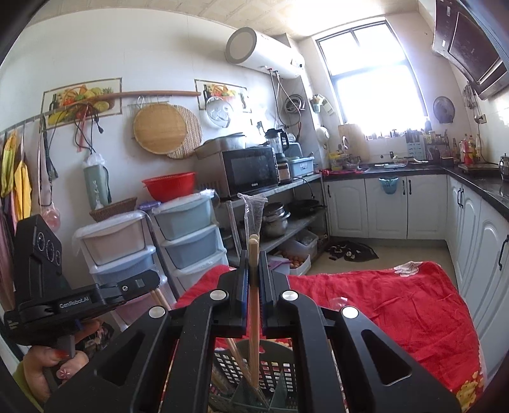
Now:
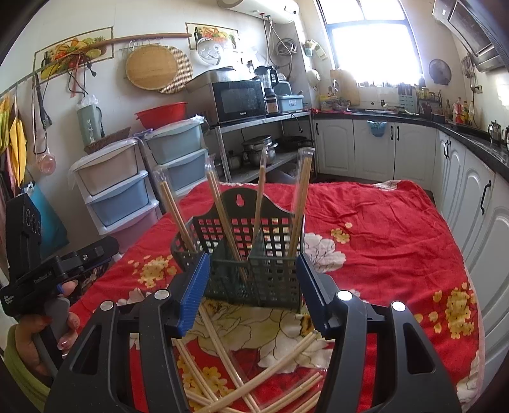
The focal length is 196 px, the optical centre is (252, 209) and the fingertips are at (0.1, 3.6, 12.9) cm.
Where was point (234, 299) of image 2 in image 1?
out of view
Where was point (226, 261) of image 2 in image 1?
[246, 405]
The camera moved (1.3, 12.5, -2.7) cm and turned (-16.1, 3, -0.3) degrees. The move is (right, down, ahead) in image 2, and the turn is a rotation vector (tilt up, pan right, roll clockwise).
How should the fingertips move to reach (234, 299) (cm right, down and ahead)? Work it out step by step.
Same point in image 1: out of view, so can't triangulate
Depth by eye ≈ 26.8 cm
Right of the camera ≈ -2.7 cm
Down from the camera ≈ 13.4 cm
From the fingertips = (right, down, depth) - fingertips = (-2.7, 13.4, 26.8) - (0.1, 3.6, 12.9) = (-2.8, 9.8, 13.9) cm
If I closed now, would that point be between the fingertips? no
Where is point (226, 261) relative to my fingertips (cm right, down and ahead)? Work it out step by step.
Same point in image 1: (246, 405)
Lens distortion: too large to triangulate
Depth by eye ≈ 23.0 cm
Right of the camera ≈ -3.2 cm
Down from the camera ≈ 6.3 cm
From the fingertips = (right, down, depth) - fingertips = (-3.2, 6.3, 23.0) - (0.1, 3.6, 12.9) = (-3.3, 2.7, 10.1) cm
If I closed now, would that point be between the fingertips? no
